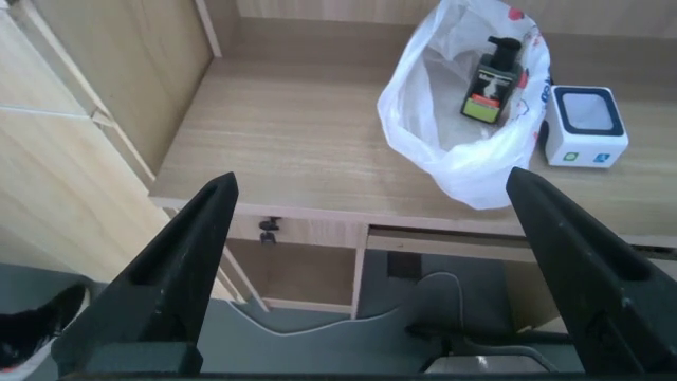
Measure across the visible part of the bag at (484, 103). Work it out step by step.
Physical size ≈ 21.8 cm
Edge pixels: (399, 62), (538, 129)
Apparent size = √((538 − 399)² + (129 − 62)²) = 154 px
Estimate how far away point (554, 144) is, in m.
0.511
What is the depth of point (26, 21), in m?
0.341
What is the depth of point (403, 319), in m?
1.088
